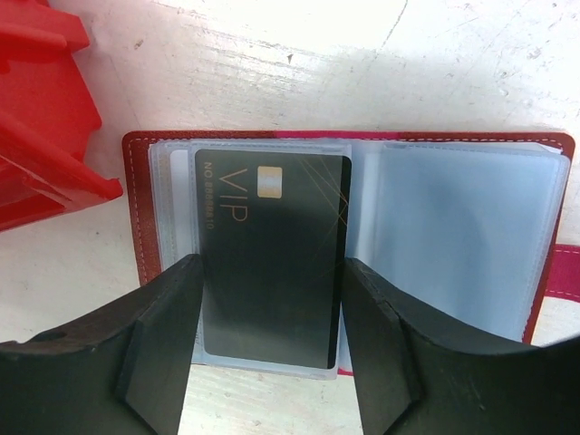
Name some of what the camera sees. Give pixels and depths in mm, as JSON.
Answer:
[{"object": "card holder", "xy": [458, 236], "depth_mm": 140}, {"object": "bench", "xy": [486, 63], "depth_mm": 132}]

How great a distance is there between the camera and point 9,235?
168mm

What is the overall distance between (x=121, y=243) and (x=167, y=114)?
0.06 meters

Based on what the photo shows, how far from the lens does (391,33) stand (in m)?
0.13

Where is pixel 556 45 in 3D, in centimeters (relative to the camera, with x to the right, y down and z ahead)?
(8.6, -5.6, 12.8)

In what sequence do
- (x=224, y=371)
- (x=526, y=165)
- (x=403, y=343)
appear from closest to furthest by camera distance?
(x=403, y=343) → (x=526, y=165) → (x=224, y=371)

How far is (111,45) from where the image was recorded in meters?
0.14

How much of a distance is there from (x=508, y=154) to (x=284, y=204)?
0.07 m

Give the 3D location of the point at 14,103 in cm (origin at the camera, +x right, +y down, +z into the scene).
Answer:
(-7.3, -3.0, 10.1)

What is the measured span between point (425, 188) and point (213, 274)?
84mm

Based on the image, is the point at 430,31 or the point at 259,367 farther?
the point at 259,367

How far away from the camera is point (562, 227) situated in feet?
0.48

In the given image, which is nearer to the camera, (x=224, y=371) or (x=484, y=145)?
(x=484, y=145)

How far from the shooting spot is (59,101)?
4.84 inches

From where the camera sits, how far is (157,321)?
90 mm

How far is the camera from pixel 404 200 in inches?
5.50

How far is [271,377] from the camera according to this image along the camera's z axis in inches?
7.09

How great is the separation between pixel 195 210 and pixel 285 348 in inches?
2.58
